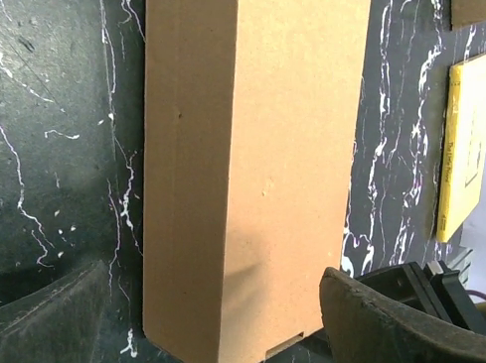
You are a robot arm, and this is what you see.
Question: Quick one: lateral offset from the jaws to the box @ (254,67)? No need to be exact. Use a full sentence.
Answer: For the fingers to line up with the box @ (254,67), the hand should shift 15 mm right.

Question: How far forward until the jaws are level with the box @ (254,67)? No need to be exact. Use a full sentence.
Answer: Measured along the approach axis, the fingertips are short of the box @ (254,67) by 48 mm.

